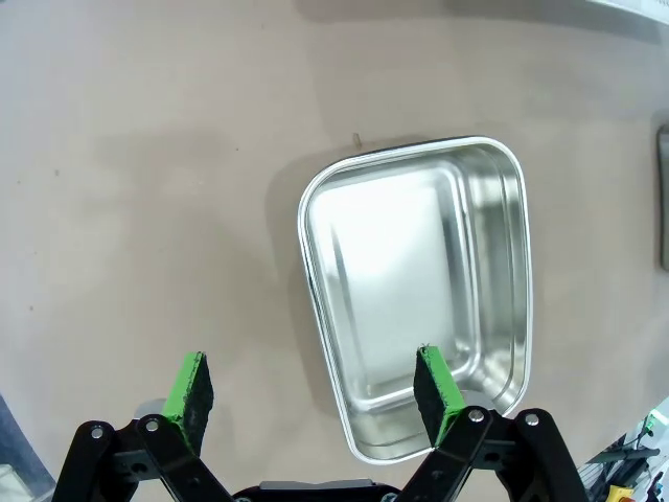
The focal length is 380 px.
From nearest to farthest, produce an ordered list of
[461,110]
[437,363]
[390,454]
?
[437,363]
[461,110]
[390,454]

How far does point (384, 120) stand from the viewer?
218 mm

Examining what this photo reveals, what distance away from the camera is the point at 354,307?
0.790 feet

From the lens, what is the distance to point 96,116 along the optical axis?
18.5cm

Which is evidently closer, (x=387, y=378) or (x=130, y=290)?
(x=130, y=290)

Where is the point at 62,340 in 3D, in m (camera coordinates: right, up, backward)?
(-0.179, -0.055, -0.210)

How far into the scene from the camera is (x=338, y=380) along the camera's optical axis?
0.23 metres

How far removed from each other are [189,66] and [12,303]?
19.9 centimetres

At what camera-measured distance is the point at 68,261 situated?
20.1 cm

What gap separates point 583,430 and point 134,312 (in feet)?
1.53

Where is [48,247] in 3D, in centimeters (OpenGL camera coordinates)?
(-17.6, 0.8, -19.6)

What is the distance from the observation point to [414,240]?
0.780 feet

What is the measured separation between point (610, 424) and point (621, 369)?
0.09 meters

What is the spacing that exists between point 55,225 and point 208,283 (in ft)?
0.35

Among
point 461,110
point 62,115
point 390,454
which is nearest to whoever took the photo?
point 62,115

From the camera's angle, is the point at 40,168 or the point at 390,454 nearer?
the point at 40,168

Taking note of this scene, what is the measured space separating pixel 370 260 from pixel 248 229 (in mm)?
77

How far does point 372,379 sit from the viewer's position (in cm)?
25.5

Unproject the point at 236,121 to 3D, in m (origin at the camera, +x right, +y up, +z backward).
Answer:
(-0.051, 0.078, -0.203)

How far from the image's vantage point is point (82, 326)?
212 mm

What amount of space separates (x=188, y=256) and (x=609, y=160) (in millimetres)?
342

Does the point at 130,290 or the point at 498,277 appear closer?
the point at 130,290

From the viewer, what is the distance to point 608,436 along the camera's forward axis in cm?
36.0
